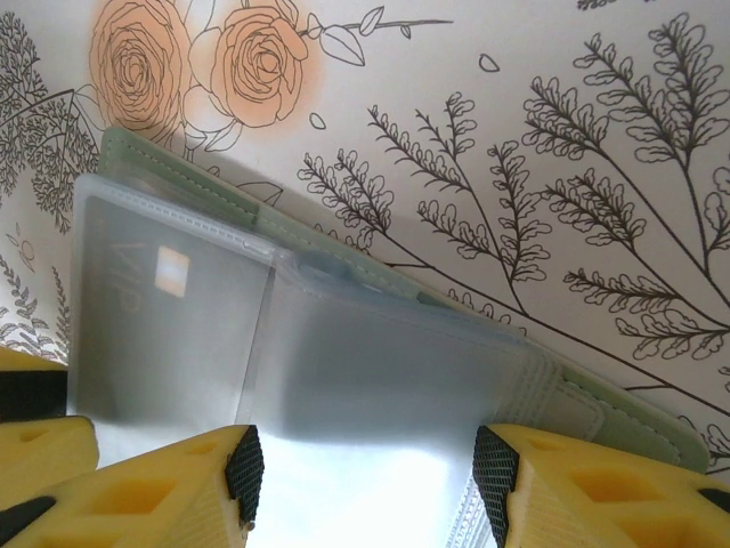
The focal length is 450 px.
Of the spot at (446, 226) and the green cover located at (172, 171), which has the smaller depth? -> the spot at (446, 226)
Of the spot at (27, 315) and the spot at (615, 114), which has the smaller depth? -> the spot at (615, 114)
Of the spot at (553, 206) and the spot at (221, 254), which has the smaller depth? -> the spot at (553, 206)
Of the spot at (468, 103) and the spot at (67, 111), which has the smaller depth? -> the spot at (468, 103)
